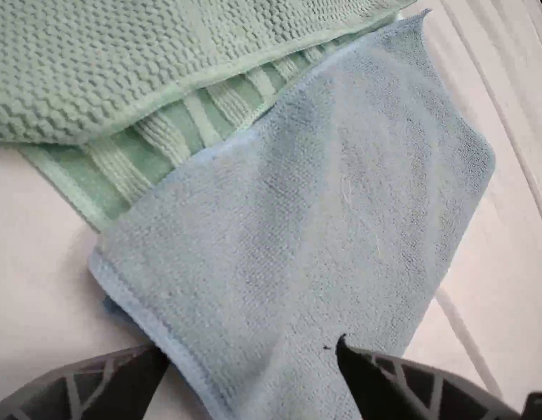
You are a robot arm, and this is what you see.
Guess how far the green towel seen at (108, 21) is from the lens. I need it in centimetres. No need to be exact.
About 12 centimetres
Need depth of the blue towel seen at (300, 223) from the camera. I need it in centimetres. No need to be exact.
About 15 centimetres
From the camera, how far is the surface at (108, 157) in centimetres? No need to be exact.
About 12 centimetres
